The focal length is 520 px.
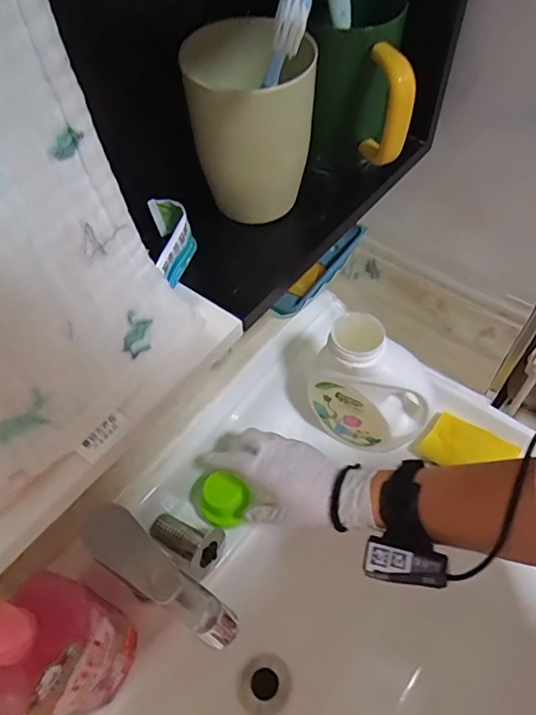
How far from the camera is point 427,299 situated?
1.992 feet

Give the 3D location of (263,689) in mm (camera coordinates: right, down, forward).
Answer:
(-5, 415, 642)

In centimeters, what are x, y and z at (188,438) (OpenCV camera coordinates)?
(-9.6, 9.7, 62.0)

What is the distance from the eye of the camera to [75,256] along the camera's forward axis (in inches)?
10.54

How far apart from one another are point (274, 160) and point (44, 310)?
0.158 m

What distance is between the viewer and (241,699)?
62.7 cm

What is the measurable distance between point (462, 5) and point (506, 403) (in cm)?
102.4

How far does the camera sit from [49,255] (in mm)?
254

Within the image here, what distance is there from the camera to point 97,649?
0.427 m

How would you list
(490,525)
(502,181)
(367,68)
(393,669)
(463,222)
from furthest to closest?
1. (393,669)
2. (463,222)
3. (502,181)
4. (490,525)
5. (367,68)

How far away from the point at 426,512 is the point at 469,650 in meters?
0.261

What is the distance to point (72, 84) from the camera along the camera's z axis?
22.5 centimetres

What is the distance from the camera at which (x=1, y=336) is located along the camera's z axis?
249mm

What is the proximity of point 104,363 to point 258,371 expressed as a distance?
0.378m

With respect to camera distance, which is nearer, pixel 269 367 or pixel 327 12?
pixel 327 12

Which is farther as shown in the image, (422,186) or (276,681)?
(276,681)

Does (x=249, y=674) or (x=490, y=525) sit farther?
(x=249, y=674)

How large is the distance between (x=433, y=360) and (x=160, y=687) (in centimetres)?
51.7

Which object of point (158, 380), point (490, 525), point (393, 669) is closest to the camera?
point (158, 380)

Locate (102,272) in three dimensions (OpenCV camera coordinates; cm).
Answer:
(-9.0, -4.6, 28.2)

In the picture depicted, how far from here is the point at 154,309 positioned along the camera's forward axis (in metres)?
0.306

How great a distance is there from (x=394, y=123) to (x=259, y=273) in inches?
5.56

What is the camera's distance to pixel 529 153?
44.3cm
